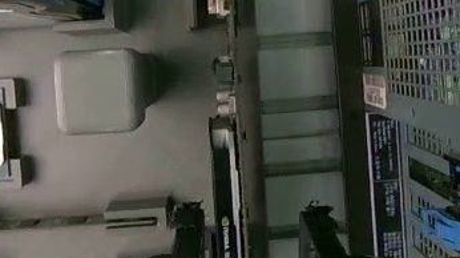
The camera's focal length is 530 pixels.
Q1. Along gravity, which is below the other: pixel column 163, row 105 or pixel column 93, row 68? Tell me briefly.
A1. Pixel column 163, row 105 is lower.

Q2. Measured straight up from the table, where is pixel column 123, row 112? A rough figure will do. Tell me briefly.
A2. Its height is 14 centimeters.

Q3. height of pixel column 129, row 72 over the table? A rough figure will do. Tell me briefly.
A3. It's 14 centimeters up.

